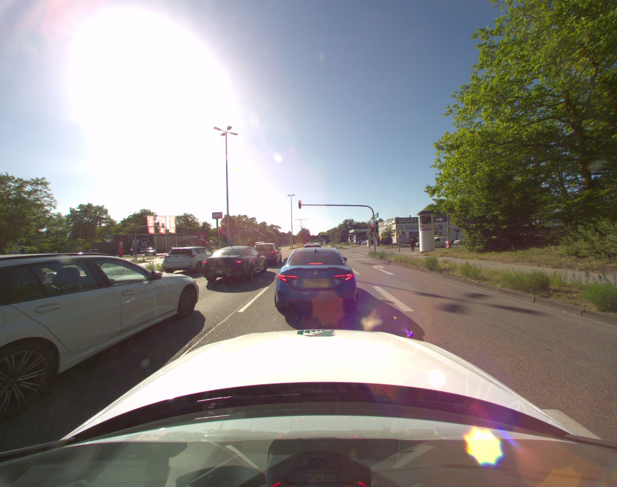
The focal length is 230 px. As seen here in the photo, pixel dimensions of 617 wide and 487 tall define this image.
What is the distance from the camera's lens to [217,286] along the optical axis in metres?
8.31

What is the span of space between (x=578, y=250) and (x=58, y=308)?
15647 millimetres

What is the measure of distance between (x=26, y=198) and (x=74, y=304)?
29930mm

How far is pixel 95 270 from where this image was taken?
10.1ft

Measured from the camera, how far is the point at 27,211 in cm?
2254

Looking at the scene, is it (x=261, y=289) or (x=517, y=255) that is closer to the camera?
(x=261, y=289)

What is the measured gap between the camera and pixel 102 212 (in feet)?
259

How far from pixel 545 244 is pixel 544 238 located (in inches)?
53.2

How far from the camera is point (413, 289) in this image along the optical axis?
24.6ft

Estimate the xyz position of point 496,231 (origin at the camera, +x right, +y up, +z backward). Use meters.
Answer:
(11.30, 0.63, -14.18)

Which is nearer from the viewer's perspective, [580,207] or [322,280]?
[322,280]

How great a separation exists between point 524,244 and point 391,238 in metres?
41.3

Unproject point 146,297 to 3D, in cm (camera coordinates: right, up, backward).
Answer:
(-266, -87, -370)

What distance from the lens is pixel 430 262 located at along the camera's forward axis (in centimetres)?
1112

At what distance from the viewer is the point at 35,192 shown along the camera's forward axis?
20591mm

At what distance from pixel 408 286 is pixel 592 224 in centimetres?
823

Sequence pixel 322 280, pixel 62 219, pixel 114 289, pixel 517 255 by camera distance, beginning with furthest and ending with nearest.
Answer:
1. pixel 62 219
2. pixel 517 255
3. pixel 322 280
4. pixel 114 289

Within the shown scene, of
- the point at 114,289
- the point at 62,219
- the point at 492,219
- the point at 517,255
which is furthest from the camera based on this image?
the point at 62,219

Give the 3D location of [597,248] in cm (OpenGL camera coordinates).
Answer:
(1093, -25, -886)

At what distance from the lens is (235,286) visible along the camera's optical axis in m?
8.29

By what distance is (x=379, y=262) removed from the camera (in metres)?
17.4

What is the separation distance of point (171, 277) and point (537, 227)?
18171 millimetres

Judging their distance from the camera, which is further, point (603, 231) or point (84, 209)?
point (84, 209)
